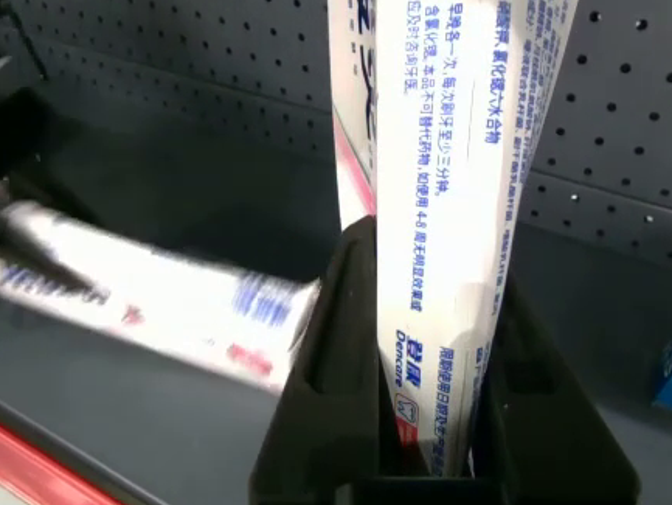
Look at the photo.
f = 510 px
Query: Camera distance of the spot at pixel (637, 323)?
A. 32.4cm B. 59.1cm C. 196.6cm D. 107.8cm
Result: A
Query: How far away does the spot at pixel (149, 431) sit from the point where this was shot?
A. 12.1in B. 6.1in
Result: A
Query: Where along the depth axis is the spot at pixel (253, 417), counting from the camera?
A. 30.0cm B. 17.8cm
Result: A
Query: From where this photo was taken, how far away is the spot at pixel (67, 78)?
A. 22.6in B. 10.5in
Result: A
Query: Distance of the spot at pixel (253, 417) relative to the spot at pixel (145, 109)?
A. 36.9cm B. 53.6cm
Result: A
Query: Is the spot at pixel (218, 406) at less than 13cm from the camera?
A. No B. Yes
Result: A
